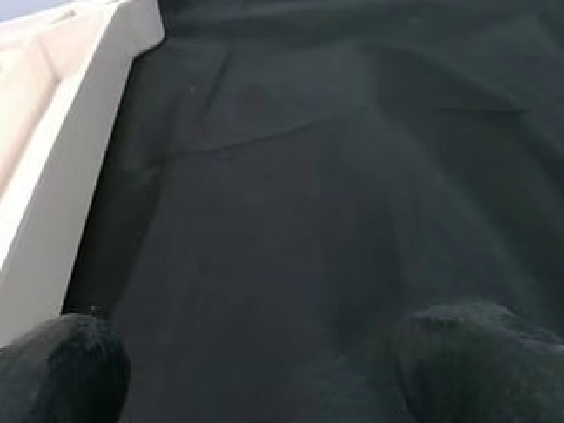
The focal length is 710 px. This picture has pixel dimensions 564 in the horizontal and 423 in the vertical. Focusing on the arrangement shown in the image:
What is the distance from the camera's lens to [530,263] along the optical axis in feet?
0.658

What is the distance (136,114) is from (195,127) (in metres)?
0.039

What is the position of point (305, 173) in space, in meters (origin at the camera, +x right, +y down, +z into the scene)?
(0.008, -0.014, 0.267)

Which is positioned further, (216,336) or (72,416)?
(216,336)

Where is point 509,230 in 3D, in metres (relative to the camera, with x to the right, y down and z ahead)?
(0.066, 0.006, 0.215)

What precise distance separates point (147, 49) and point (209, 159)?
0.148 metres

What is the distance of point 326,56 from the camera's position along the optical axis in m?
0.365

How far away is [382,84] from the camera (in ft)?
1.045

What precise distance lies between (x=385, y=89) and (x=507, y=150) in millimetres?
75

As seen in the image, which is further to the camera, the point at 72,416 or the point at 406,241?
the point at 406,241

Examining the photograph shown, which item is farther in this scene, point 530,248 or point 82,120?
point 82,120

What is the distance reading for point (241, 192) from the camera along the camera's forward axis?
26.4 cm

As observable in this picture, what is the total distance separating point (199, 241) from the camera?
242 millimetres

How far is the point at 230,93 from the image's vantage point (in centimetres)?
35.6

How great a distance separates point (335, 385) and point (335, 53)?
22.9 cm

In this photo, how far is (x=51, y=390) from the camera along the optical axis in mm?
73

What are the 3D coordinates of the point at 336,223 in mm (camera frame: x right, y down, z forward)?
(18, 4, 236)

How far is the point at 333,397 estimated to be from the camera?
171 mm

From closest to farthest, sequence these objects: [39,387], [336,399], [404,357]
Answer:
[39,387] → [404,357] → [336,399]

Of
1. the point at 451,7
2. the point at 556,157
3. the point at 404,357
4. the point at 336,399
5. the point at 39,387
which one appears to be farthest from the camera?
the point at 451,7

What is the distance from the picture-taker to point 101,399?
3.46 inches

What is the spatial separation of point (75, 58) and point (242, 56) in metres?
0.092

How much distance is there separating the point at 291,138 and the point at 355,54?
8.4cm
